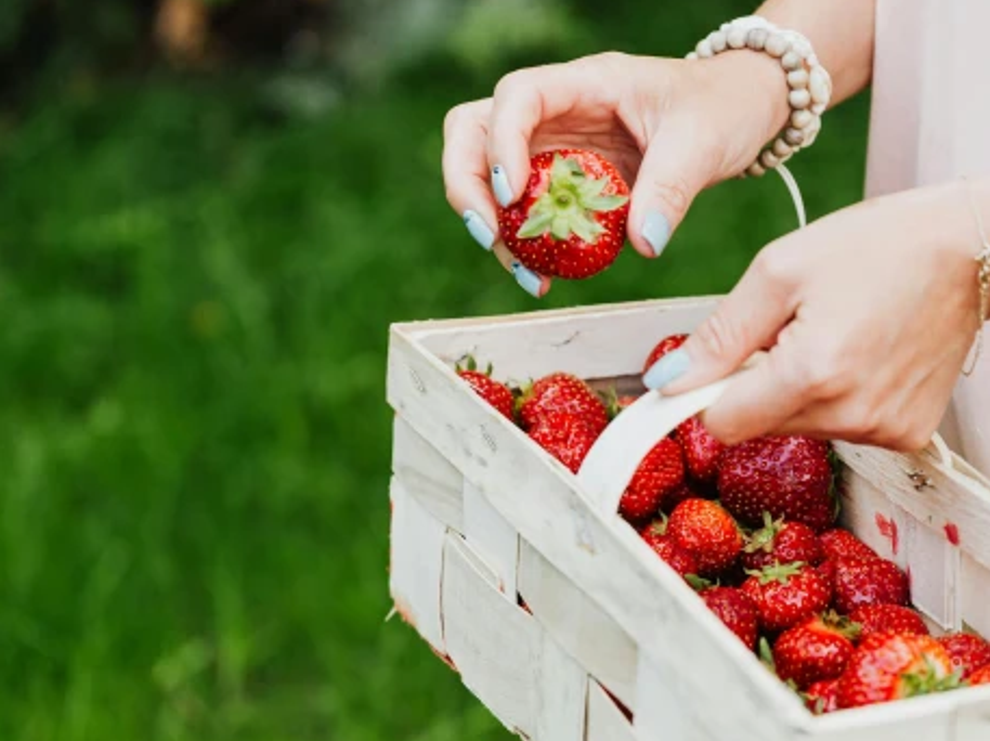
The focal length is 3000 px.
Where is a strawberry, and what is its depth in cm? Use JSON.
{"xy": [568, 215], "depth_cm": 93.7}
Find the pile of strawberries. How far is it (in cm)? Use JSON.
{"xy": [763, 549], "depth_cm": 93.7}
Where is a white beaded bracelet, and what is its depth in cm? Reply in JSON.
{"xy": [793, 74], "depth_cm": 96.4}
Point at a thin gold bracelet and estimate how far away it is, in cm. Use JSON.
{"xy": [984, 280], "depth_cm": 83.6}
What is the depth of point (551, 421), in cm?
95.2
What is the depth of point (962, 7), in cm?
92.1
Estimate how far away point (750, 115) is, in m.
0.950
